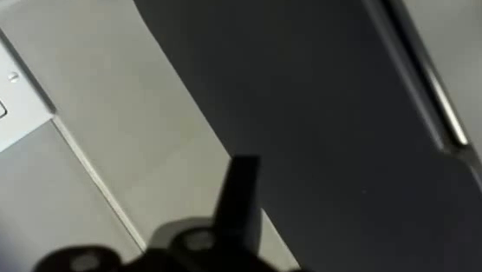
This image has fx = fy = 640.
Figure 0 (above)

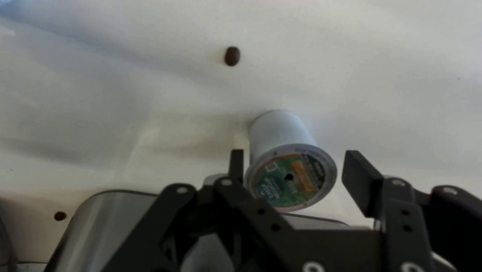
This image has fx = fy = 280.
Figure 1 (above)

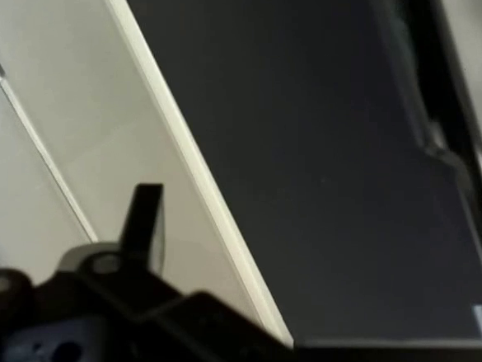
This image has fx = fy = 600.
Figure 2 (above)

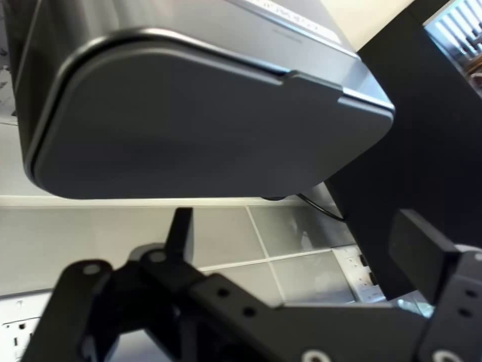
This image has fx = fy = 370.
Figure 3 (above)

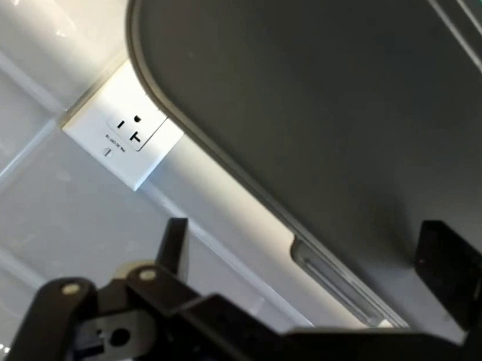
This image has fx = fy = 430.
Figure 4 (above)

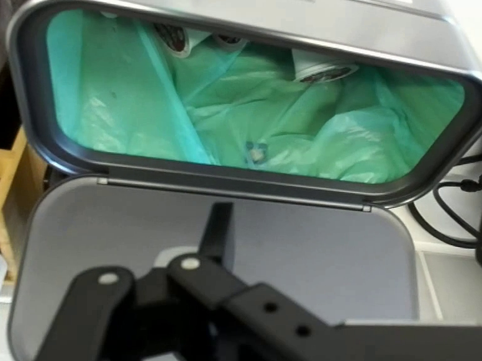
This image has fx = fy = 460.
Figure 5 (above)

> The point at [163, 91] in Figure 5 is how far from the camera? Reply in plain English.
From where the picture was taken, the point at [163, 91] in Figure 5 is about 294 millimetres away.
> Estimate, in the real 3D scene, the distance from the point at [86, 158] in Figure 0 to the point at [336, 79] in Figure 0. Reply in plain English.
A string stretched from the point at [86, 158] in Figure 0 to the point at [336, 79] in Figure 0 would measure 295 millimetres.
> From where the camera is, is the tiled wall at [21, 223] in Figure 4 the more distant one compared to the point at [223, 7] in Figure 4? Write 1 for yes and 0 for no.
1
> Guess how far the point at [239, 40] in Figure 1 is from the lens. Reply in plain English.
The camera is separated from the point at [239, 40] in Figure 1 by 148 millimetres.
